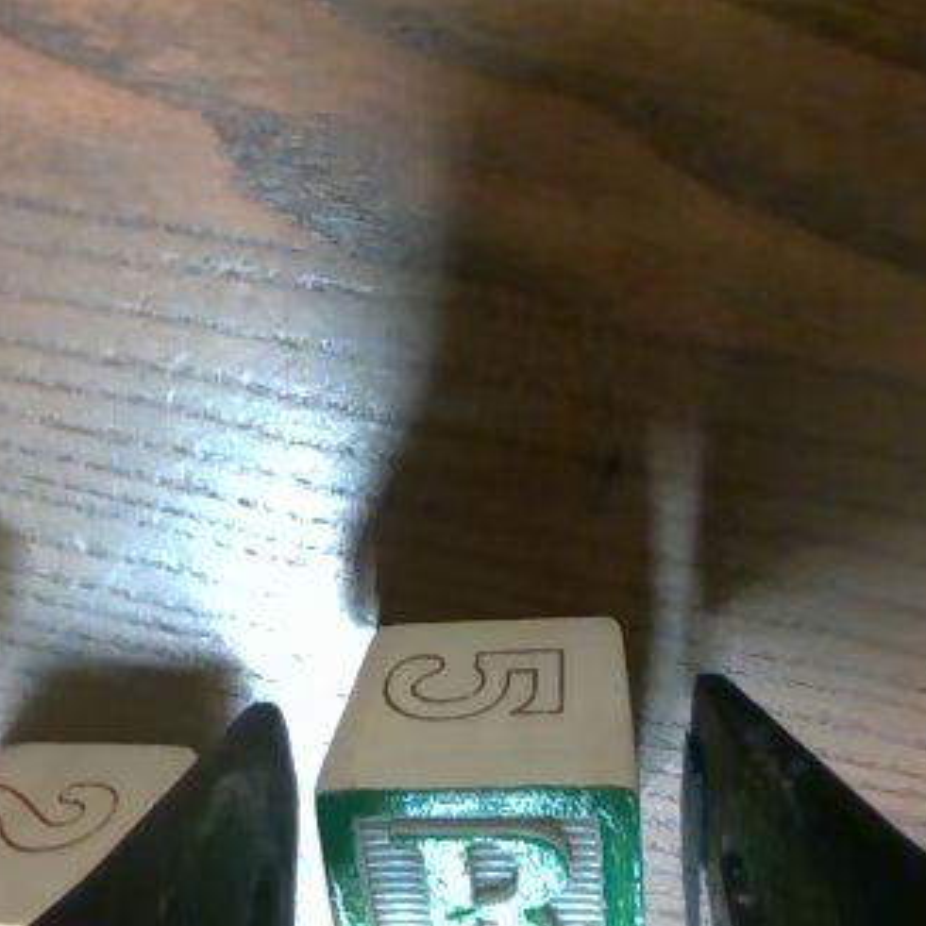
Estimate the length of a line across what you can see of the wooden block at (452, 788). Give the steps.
Real size: about 2.9 cm
Endpoints: (317, 794), (631, 782)
Apparent size = sqrt((631 - 317)^2 + (794 - 782)^2) = 314 px
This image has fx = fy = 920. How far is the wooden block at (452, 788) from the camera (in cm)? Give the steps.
Distance = focal length * real size / apparent size = 920 * 2.9 / 314 = 8.5 cm
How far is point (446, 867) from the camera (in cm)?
8.5
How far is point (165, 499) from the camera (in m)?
0.110
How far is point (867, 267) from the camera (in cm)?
9.5
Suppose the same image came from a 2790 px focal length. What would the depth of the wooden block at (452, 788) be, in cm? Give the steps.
Distance = focal length * real size / apparent size = 2790 * 2.9 / 314 = 25.8 cm
